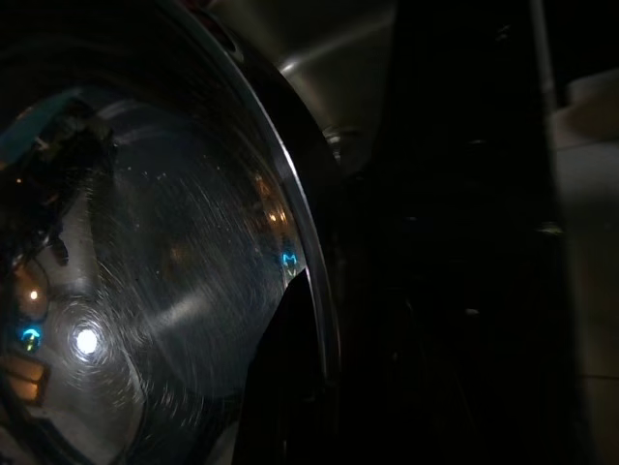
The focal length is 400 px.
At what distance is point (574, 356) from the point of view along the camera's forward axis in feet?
0.363

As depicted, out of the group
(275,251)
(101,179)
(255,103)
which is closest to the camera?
(255,103)

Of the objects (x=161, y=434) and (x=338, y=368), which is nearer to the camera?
(x=338, y=368)

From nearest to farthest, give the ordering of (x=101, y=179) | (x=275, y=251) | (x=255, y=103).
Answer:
(x=255, y=103) < (x=275, y=251) < (x=101, y=179)

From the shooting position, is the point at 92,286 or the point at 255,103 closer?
the point at 255,103

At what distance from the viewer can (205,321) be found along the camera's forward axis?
132 mm

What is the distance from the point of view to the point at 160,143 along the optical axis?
13.1 cm

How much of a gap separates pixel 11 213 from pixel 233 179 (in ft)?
0.324

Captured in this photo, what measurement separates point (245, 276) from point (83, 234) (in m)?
0.076

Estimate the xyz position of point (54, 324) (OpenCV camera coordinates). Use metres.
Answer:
(-0.103, 0.038, 0.154)

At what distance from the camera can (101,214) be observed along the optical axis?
0.485 feet

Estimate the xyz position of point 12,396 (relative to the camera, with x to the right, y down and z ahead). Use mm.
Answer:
(-117, 66, 152)

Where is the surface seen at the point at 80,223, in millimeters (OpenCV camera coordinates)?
(-90, -2, 151)

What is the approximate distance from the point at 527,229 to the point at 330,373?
0.335 ft

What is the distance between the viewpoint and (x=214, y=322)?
5.12 inches

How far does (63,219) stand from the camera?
152 mm

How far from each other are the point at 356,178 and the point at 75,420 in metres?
0.158

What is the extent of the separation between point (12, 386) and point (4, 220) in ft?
0.213

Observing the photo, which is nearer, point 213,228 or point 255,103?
point 255,103

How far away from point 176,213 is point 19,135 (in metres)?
0.071

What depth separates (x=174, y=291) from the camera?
0.138 meters

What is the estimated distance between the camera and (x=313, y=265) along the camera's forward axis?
0.068 m

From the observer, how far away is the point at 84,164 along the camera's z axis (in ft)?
0.476
